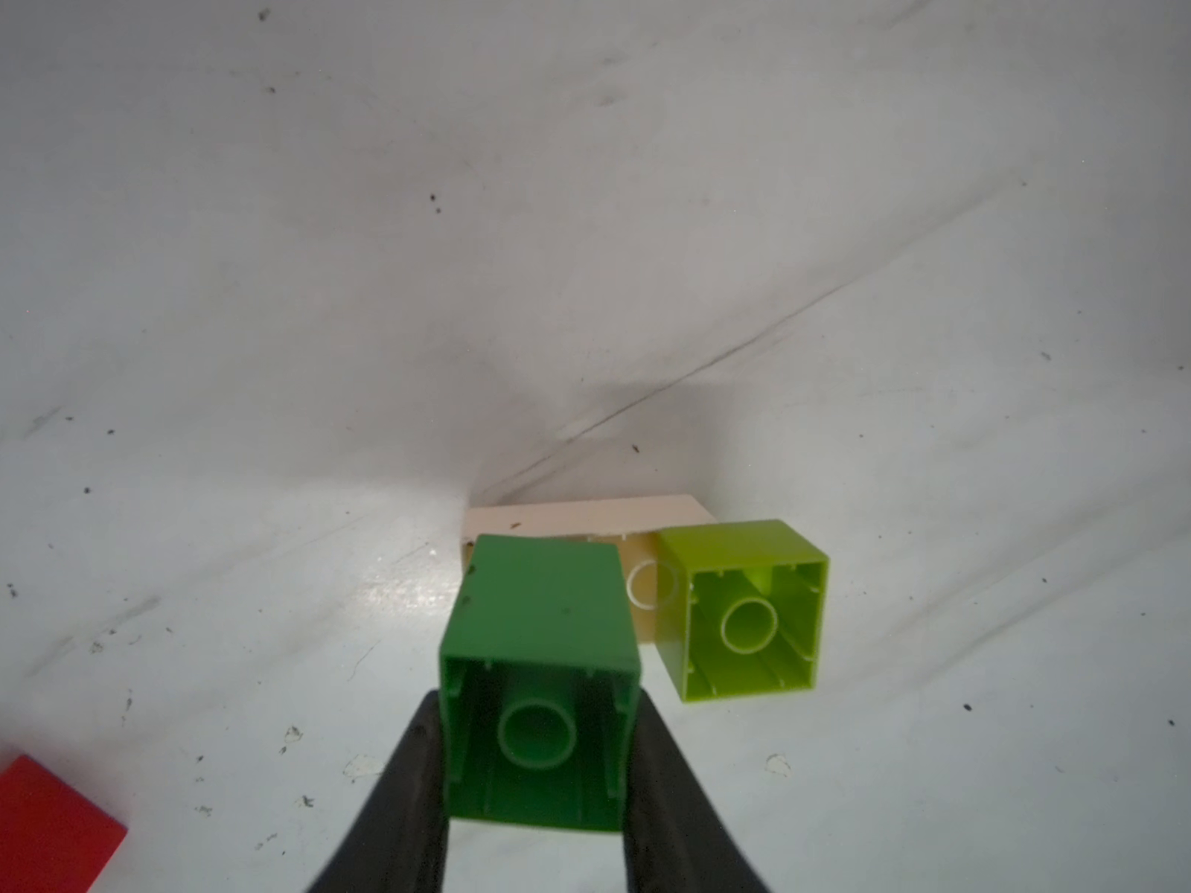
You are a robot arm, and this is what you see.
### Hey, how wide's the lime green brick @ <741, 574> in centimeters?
3.5cm.

